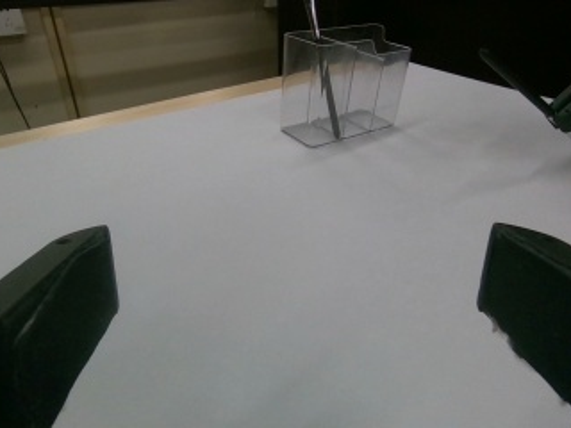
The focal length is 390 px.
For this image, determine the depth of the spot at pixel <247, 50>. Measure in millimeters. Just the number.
1696
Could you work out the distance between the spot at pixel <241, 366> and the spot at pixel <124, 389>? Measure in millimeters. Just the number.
57
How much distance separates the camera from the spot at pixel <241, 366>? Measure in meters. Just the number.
0.193
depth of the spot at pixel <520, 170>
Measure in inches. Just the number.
15.1
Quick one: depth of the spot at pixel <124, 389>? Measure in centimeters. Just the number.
17.8
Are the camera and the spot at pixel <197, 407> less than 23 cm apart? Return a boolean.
True
